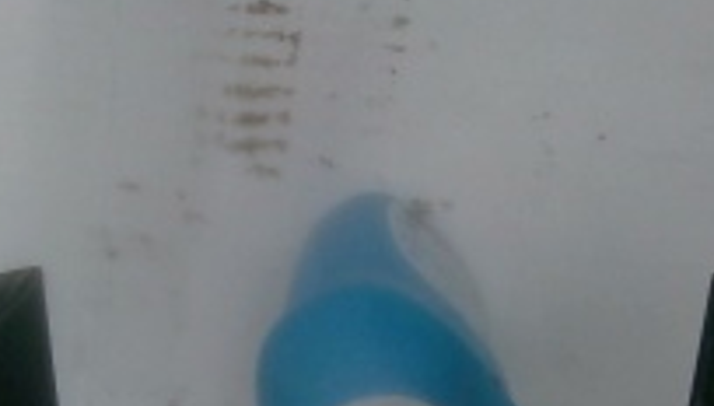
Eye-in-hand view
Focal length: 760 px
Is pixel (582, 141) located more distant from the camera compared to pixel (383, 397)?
yes

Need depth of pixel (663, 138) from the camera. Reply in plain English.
It's about 31.3 centimeters away.

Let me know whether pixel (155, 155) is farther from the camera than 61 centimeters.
no

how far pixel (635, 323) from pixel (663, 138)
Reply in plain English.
Roughly 7.7 centimeters.

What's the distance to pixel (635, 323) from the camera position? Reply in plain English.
32.3 centimeters.

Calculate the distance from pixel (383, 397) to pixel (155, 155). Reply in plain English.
I get 20.6 centimeters.

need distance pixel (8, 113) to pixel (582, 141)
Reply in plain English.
roughly 24.3 centimeters

